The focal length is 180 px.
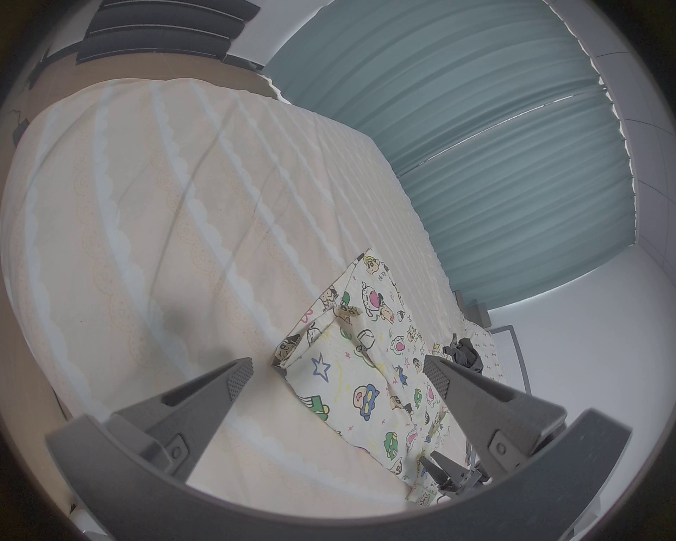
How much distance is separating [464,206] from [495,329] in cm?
123.6

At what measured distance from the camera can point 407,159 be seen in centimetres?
122.4

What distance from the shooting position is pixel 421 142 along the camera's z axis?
1121mm

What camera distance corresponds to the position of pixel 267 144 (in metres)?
0.252

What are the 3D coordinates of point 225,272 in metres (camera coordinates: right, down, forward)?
(-0.099, 0.002, 0.146)

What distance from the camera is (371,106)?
110.3cm

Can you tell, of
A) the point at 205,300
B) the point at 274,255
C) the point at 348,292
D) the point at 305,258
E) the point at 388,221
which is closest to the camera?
the point at 205,300

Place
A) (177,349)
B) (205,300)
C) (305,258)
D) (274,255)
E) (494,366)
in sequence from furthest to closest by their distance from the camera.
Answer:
(494,366) → (305,258) → (274,255) → (205,300) → (177,349)

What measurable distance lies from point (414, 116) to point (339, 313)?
154.6 centimetres

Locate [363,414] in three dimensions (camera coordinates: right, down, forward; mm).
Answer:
(31, 171, 181)

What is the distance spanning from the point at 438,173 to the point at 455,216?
372 millimetres

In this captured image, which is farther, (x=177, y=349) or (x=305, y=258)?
(x=305, y=258)

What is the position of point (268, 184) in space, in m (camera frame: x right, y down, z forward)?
(-0.093, -0.117, 0.226)

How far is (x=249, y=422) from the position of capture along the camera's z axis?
0.110 meters

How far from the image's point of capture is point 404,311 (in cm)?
39.9

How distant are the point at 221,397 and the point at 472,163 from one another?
167.1 centimetres

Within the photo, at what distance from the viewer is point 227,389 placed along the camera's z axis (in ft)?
0.215

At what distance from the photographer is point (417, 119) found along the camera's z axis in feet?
3.411

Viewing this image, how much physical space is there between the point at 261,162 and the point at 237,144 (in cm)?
4.3

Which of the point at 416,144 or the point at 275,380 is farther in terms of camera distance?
the point at 416,144

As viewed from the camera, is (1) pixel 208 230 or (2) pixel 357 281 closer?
(1) pixel 208 230

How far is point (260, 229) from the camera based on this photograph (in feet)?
0.634

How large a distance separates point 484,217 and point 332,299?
5.299 feet
